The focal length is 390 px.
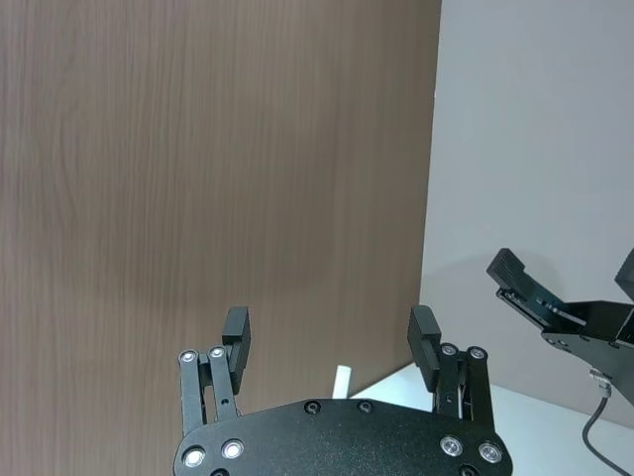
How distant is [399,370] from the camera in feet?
2.616

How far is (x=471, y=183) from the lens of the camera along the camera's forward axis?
756 mm

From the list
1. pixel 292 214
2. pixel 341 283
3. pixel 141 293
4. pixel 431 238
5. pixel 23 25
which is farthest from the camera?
pixel 431 238

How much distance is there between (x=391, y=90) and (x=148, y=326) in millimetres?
543

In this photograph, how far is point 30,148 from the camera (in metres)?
0.288

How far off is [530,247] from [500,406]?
286 mm

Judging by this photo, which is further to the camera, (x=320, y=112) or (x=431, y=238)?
(x=431, y=238)

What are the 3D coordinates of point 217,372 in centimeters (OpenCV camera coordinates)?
(-3.8, 5.1, 15.1)

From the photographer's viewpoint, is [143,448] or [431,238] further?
[431,238]

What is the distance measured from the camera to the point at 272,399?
1.704 ft

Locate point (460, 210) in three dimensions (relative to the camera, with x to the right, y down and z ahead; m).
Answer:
(0.286, -0.058, 0.772)

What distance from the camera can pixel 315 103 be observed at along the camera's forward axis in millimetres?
529

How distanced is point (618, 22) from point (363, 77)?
15.92 inches

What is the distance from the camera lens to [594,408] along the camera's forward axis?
64.9 centimetres

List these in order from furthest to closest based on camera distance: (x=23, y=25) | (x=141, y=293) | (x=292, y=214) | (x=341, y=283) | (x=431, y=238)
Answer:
(x=431, y=238), (x=341, y=283), (x=292, y=214), (x=141, y=293), (x=23, y=25)

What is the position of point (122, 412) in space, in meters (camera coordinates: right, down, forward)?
(-0.181, 0.160, 0.360)

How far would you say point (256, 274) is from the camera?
1.555 feet

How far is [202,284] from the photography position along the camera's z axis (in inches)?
16.35

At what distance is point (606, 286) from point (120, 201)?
712 millimetres

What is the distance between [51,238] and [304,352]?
361 millimetres

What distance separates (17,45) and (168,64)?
4.65 inches

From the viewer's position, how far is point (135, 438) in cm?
37.2
